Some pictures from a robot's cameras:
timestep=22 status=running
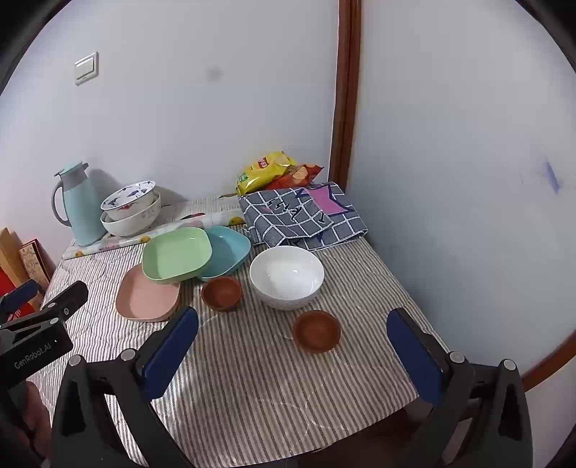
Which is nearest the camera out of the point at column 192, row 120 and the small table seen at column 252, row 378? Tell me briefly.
The small table seen at column 252, row 378, I think.
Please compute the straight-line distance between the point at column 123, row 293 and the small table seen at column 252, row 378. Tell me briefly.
Somewhere around 0.300 m.
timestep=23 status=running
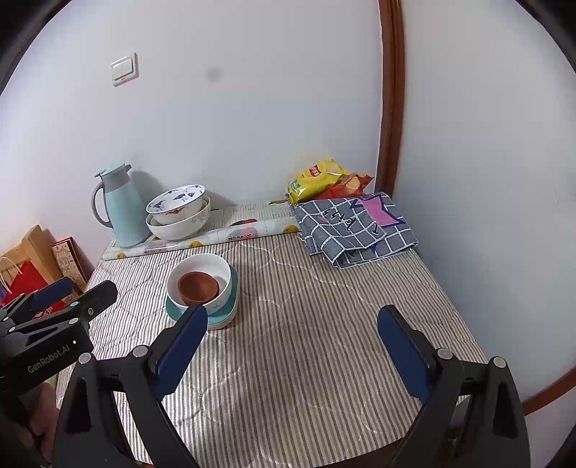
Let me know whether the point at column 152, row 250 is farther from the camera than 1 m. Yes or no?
no
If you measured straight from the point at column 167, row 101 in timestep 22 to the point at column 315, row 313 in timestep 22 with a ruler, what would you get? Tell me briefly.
Best guess: 0.648 m.
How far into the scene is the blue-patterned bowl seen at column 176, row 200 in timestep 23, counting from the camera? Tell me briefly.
Approximately 0.607 m.
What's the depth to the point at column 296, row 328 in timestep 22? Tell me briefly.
Roughly 0.314 m.
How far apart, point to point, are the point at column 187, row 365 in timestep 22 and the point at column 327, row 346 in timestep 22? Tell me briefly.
Approximately 0.215 m.
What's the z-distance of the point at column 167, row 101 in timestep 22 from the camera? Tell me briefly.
0.451 m, roughly.
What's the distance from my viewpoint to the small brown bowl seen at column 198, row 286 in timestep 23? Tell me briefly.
That's 0.362 m.
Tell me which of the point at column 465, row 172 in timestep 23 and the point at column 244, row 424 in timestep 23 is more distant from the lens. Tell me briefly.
Probably the point at column 465, row 172 in timestep 23.
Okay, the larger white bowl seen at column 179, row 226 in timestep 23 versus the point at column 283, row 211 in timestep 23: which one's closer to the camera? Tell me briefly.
The larger white bowl seen at column 179, row 226 in timestep 23 is in front.
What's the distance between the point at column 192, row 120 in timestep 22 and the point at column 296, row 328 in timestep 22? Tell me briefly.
Somewhere around 0.600 m.
